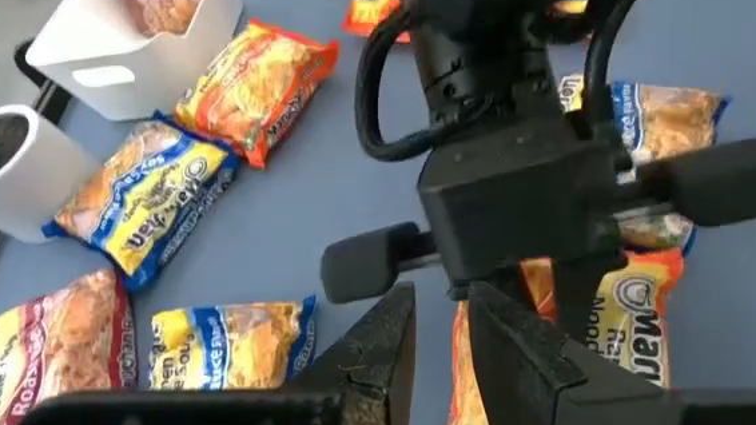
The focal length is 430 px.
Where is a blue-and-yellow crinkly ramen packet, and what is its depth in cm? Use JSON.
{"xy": [134, 213], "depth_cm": 33.5}
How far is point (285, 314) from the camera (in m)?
0.27
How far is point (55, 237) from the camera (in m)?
0.38
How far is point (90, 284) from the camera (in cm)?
30.7
